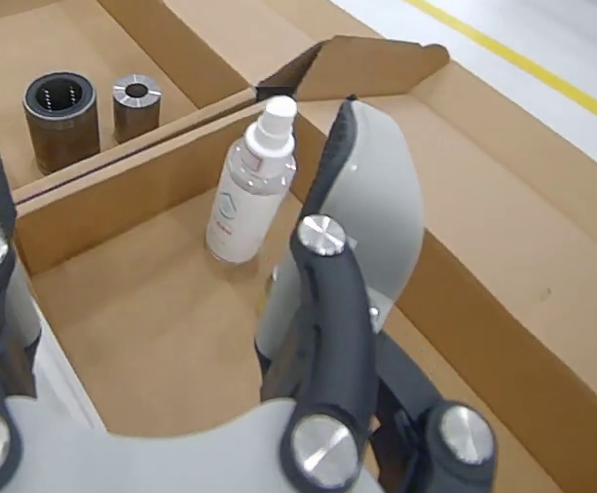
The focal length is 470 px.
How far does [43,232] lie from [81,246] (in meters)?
0.04

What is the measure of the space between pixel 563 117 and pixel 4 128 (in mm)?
1699

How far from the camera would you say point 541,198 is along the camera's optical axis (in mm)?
470

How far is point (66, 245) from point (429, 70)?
40.0 cm

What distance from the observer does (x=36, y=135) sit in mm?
287

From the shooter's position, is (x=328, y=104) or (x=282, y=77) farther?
(x=328, y=104)

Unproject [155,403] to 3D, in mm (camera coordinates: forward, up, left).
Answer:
(285, -92, 84)

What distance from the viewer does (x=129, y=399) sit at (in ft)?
0.92

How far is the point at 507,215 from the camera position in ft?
1.30

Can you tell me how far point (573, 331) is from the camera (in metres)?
0.33

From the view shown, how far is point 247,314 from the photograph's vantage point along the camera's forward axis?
328 mm

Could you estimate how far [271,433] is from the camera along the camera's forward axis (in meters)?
0.07

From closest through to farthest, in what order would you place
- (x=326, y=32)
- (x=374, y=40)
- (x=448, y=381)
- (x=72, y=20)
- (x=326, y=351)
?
1. (x=326, y=351)
2. (x=448, y=381)
3. (x=374, y=40)
4. (x=72, y=20)
5. (x=326, y=32)

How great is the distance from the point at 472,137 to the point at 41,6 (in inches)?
18.46

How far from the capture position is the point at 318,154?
351 millimetres

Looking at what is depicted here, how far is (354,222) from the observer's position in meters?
0.10

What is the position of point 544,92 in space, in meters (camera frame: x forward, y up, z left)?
(1.675, 0.509, -0.815)

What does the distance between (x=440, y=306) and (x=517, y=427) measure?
8.0cm

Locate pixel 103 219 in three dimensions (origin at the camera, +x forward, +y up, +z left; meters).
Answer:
(0.299, 0.014, 0.130)

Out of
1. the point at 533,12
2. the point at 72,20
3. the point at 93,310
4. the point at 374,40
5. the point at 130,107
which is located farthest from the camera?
the point at 533,12

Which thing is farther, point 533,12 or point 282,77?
point 533,12

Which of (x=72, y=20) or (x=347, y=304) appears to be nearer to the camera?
(x=347, y=304)

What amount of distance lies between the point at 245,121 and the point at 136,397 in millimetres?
192
